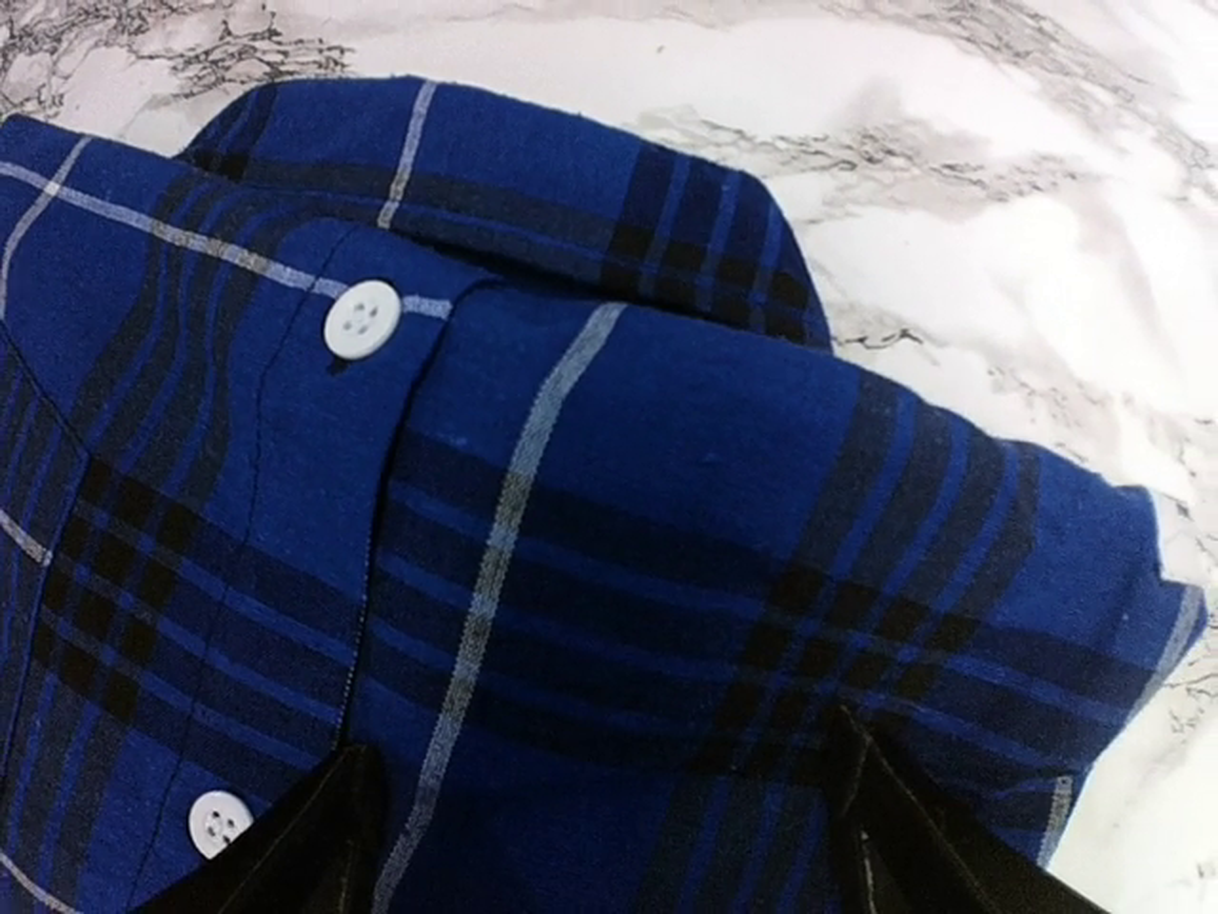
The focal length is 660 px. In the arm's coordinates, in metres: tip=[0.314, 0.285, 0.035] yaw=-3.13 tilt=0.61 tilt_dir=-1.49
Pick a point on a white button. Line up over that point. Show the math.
White button: at (362, 322)
Going straight down, the gripper lands at: (600, 784)
Error right in the image ~ -0.034 m
Error up in the image ~ 0.070 m
Image right, in the arm's axes = (cos(yaw), sin(yaw)) = (cos(-3.13), sin(-3.13)) = (-1.000, -0.012)
Image up, in the arm's axes = (-sin(yaw), cos(yaw)) = (0.012, -1.000)
Move = error right * image right + error up * image up = -0.034 * (-1.000, -0.012) + 0.070 * (0.012, -1.000) = (0.035, -0.070) m
Target = tip + move = (0.314, 0.285) + (0.035, -0.070) = (0.349, 0.215) m
Length of the move = sqrt(0.035**2 + (-0.070)**2) = 0.078 m
Lined up before moving (within 0.02 m)? 0.078 >= 0.02, so no
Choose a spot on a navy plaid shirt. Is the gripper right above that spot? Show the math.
Navy plaid shirt: at (568, 551)
Going straight down, the gripper lands at: (600, 784)
Error right in the image ~ -0.004 m
Error up in the image ~ 0.037 m
Image right, in the arm's axes = (cos(yaw), sin(yaw)) = (cos(-3.13), sin(-3.13)) = (-1.000, -0.012)
Image up, in the arm's axes = (-sin(yaw), cos(yaw)) = (0.012, -1.000)
Move = error right * image right + error up * image up = -0.004 * (-1.000, -0.012) + 0.037 * (0.012, -1.000) = (0.004, -0.037) m
Target = tip + move = (0.314, 0.285) + (0.004, -0.037) = (0.318, 0.248) m
Length of the move = sqrt(0.004**2 + (-0.037)**2) = 0.037 m
Lined up (within 0.02 m)? 0.037 >= 0.02, so no
